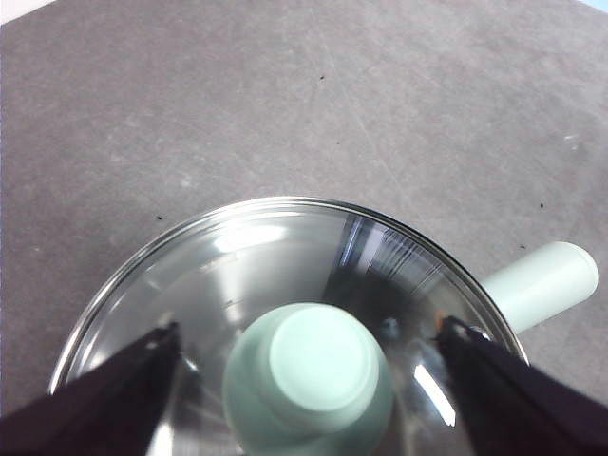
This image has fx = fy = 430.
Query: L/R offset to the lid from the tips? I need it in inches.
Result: 1.1 inches left
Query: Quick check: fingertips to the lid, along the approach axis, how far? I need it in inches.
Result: about 1.7 inches
